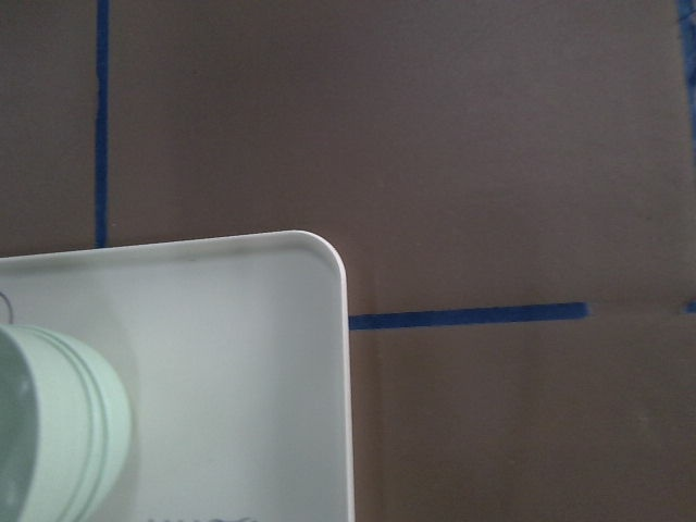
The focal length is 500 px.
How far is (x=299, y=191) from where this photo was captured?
0.34 m

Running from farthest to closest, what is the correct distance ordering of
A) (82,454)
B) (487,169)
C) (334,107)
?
(334,107)
(487,169)
(82,454)

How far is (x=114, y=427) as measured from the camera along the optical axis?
307mm

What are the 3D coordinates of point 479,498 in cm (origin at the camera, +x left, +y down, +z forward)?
(-7.8, 14.5, 30.4)

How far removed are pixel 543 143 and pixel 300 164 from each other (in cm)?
15.9

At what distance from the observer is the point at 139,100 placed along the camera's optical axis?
0.37 meters

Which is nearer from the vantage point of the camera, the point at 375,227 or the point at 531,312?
the point at 531,312

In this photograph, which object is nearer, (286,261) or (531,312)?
(531,312)

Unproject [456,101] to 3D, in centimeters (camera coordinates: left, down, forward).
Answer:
(-7.1, -10.4, 33.2)

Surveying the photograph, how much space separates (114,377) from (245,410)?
8.8cm

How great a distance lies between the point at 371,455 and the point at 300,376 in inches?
2.61

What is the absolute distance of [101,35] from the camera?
384 millimetres

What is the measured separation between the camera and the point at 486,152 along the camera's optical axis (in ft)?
1.07

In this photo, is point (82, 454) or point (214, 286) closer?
point (82, 454)

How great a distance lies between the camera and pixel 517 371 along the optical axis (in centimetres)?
30.8

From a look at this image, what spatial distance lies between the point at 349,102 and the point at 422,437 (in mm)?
225

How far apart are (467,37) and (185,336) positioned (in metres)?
0.28

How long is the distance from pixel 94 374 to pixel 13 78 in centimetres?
25.6

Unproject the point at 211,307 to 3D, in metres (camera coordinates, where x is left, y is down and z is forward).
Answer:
(0.094, 0.033, 0.343)

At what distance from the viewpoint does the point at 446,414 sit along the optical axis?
31.2 centimetres

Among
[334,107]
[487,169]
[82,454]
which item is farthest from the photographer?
[334,107]

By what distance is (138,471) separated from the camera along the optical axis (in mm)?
337

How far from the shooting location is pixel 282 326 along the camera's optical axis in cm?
33.3
